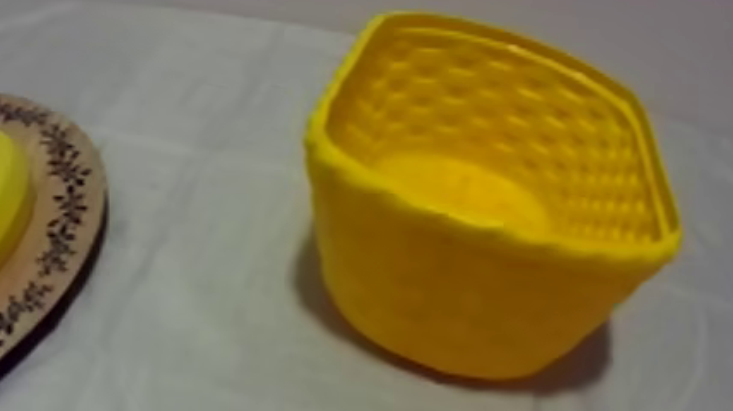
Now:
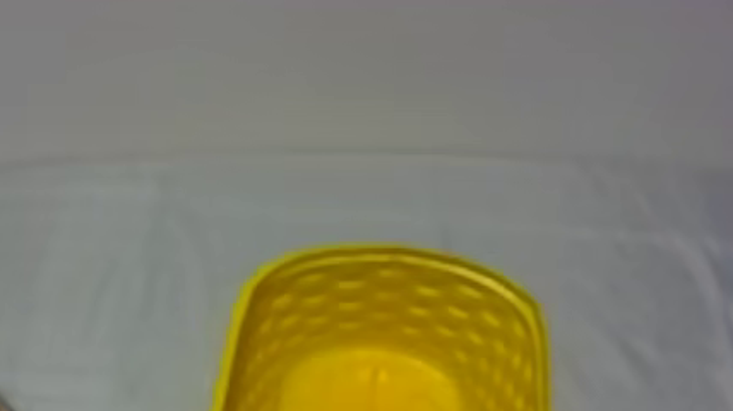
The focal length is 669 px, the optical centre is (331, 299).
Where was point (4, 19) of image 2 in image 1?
out of view
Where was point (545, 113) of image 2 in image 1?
[619, 55]
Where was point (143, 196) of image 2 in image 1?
[251, 39]
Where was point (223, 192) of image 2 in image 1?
[327, 51]
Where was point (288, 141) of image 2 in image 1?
hidden
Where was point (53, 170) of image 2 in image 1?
[166, 12]
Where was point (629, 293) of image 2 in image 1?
[690, 198]
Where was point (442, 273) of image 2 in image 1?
[549, 71]
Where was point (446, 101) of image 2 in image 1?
[537, 23]
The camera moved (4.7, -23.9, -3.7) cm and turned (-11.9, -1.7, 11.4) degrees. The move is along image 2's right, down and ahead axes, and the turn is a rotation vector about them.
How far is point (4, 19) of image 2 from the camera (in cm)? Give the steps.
In image 1: out of view, so can't triangulate
Depth by eye ~ 45.2 cm
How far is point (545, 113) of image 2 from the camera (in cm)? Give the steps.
In image 1: (619, 55)
Lens distortion: too large to triangulate
Depth by eye ~ 53.4 cm
